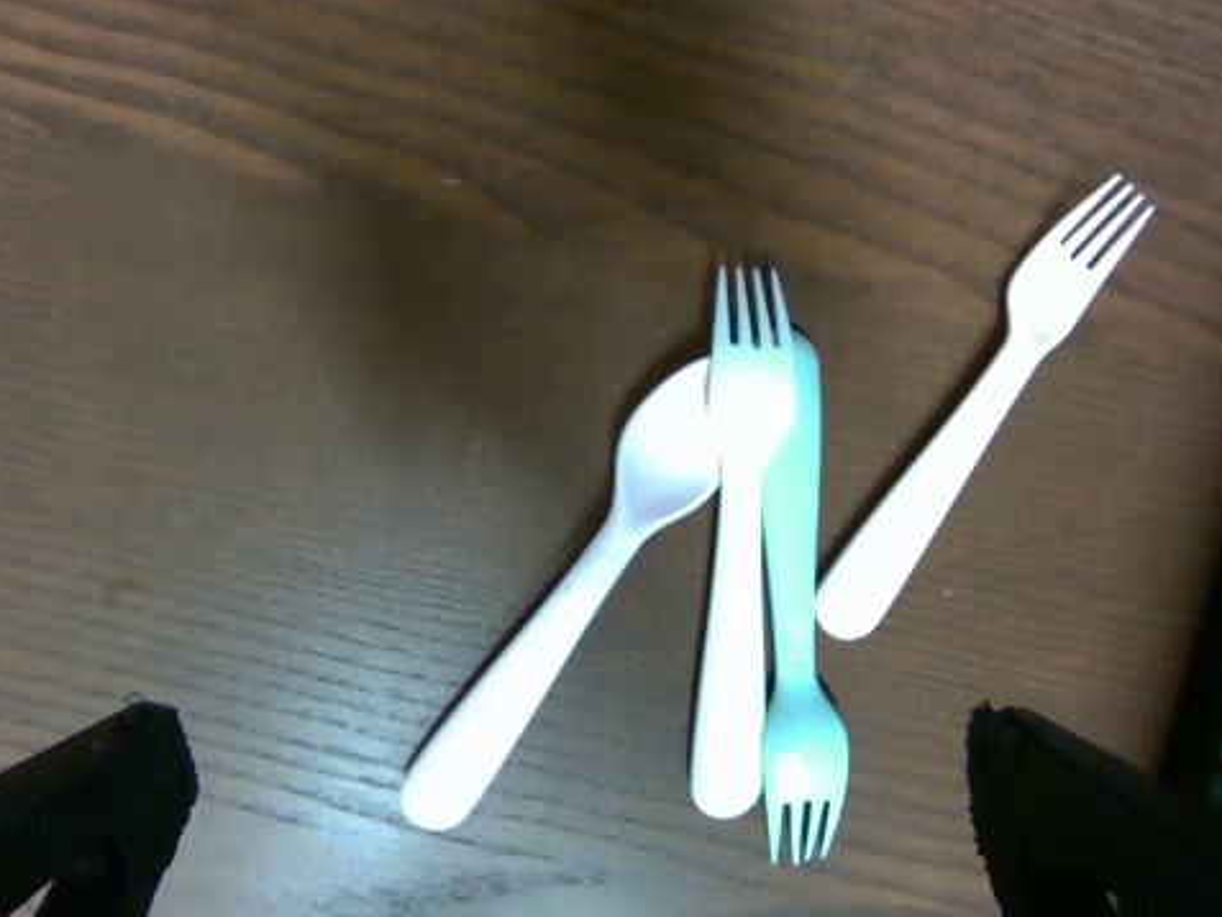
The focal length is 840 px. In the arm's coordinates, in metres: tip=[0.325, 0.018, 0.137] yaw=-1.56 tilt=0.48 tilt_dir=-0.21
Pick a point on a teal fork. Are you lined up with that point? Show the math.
Teal fork: pixel (795, 559)
Going straight down, the gripper lands at: (505, 578)
Gap right in the image: about 0.085 m
Gap up in the image: about 0.006 m
Image right, in the arm's axes = (cos(yaw), sin(yaw)) = (cos(-1.56), sin(-1.56)) = (0.011, -1.000)
Image up, in the arm's axes = (-sin(yaw), cos(yaw)) = (1.000, 0.011)
Move = gap right * image right + gap up * image up = 0.085 * (0.011, -1.000) + 0.006 * (1.000, 0.011) = (0.007, -0.085) m
New position = tip + move = (0.325, 0.018) + (0.007, -0.085) = (0.332, -0.067) m
Length of the move = sqrt(0.007^2 + (-0.085)^2) = 0.085 m
Lined up (within 0.02 m)? 0.085 >= 0.02, so no
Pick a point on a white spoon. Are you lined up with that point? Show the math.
White spoon: pixel (541, 633)
Going straight down, the gripper lands at: (505, 578)
Gap right in the image: about 0.010 m
Gap up in the image: about -0.015 m
Image right, in the arm's axes = (cos(yaw), sin(yaw)) = (cos(-1.56), sin(-1.56)) = (0.011, -1.000)
Image up, in the arm's axes = (-sin(yaw), cos(yaw)) = (1.000, 0.011)
Move = gap right * image right + gap up * image up = 0.010 * (0.011, -1.000) + (-0.015) * (1.000, 0.011) = (-0.015, -0.010) m
New position = tip + move = (0.325, 0.018) + (-0.015, -0.010) = (0.310, 0.008) m
Length of the move = sqrt((-0.015)^2 + (-0.010)^2) = 0.018 m
Lined up (within 0.02 m)? 0.018 < 0.02, so yes
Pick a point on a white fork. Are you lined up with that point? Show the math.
White fork: pixel (731, 610)
Going straight down, the gripper lands at: (505, 578)
Gap right in the image: about 0.066 m
Gap up in the image: about -0.009 m
Image right, in the arm's axes = (cos(yaw), sin(yaw)) = (cos(-1.56), sin(-1.56)) = (0.011, -1.000)
Image up, in the arm's axes = (-sin(yaw), cos(yaw)) = (1.000, 0.011)
Move = gap right * image right + gap up * image up = 0.066 * (0.011, -1.000) + (-0.009) * (1.000, 0.011) = (-0.008, -0.066) m
New position = tip + move = (0.325, 0.018) + (-0.008, -0.066) = (0.317, -0.048) m
Length of the move = sqrt((-0.008)^2 + (-0.066)^2) = 0.066 m
Lined up (within 0.02 m)? 0.066 >= 0.02, so no
